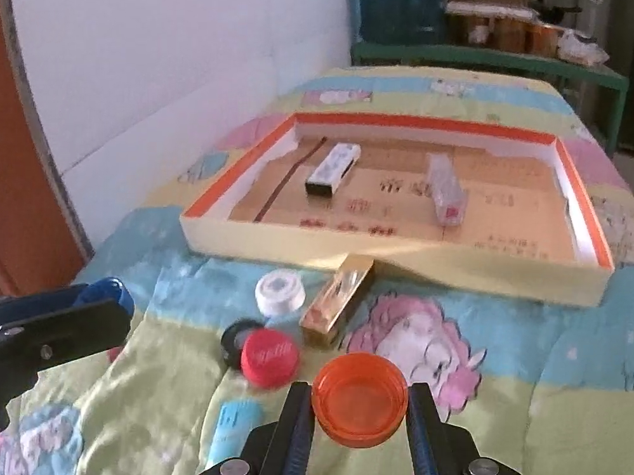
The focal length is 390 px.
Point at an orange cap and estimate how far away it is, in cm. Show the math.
Location: (361, 401)
Edge pixels: (360, 351), (360, 448)
Size in pixels = 448 - 351 = 97 px
Physical size ≈ 3.0 cm
Distance = focal length · physical size / size in pixels = 390 · 3.0 / 97 = 12.1 cm
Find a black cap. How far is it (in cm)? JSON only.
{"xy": [237, 337], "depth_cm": 20.7}
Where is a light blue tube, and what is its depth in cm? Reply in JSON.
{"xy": [234, 423], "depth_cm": 16.9}
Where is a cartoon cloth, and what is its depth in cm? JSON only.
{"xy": [561, 366], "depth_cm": 19.5}
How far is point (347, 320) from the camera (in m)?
0.222
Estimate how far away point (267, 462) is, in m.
0.081
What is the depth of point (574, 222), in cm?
28.4
